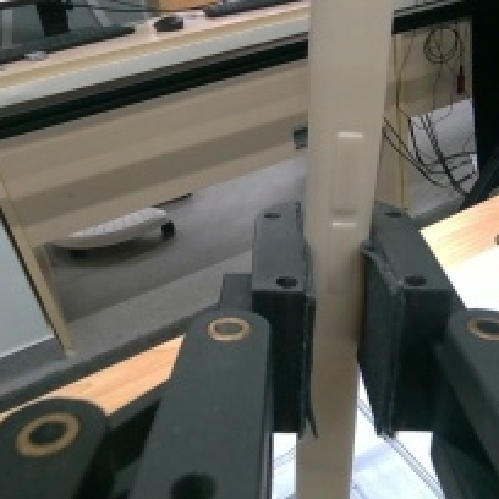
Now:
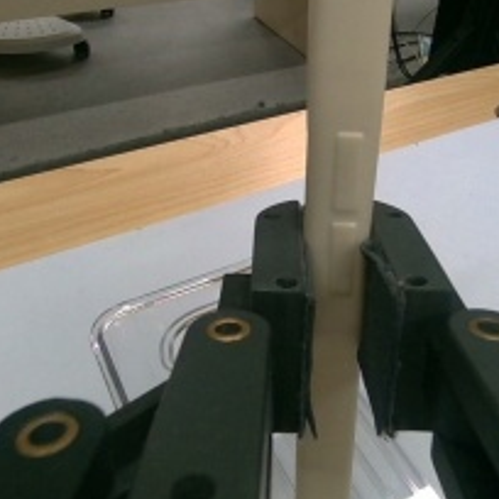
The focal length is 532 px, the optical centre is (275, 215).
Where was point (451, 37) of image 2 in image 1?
[493, 155]
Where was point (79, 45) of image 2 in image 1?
[166, 226]
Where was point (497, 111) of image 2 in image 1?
[497, 238]
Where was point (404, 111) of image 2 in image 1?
hidden
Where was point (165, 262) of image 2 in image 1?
hidden
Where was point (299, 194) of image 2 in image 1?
hidden
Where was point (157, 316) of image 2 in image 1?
hidden
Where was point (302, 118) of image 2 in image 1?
hidden
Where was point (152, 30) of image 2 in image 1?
[226, 200]
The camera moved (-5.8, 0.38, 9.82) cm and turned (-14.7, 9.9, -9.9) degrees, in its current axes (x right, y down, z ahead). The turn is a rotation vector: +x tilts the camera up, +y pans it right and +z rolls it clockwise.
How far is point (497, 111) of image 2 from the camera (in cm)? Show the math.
Match in image 1: (497, 238)
Lens distortion: small
Corrected for the turn = (497, 238) rotated by (14.7, -9.9, 9.9) degrees = (402, 132)
Parallax in x = 402 - 497 = -95 px
Pixels from centre = 402 - 275 = 127 px
Depth = (focal length × move right - pixels from centre × move ahead) / parallax = (532 × (-5.8) - 127 × 9.82) / (-95) = (-3085.6 - 1247.14) / (-95) = -4332.74 / (-95) = 45.6 cm
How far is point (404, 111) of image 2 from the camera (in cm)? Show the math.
Match in image 1: hidden, so can't triangulate
Estimated depth ≈ 44.6 cm
